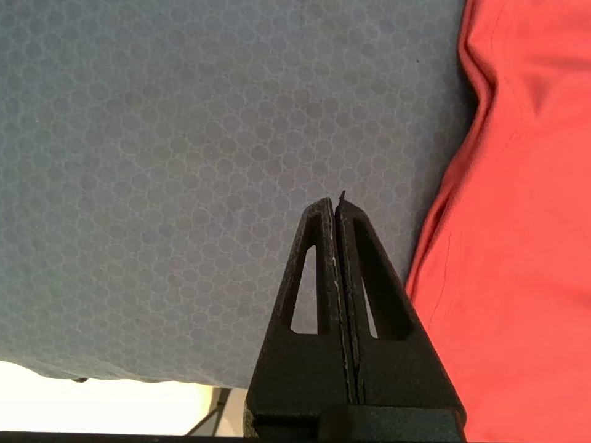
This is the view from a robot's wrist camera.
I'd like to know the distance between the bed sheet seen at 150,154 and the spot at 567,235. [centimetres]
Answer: approximately 21.5 centimetres
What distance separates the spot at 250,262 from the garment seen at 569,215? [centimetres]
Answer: approximately 16.8 centimetres
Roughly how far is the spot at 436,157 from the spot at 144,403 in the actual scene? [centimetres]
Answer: approximately 78.0 centimetres
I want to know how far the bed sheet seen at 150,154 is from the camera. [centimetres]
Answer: approximately 16.9 centimetres
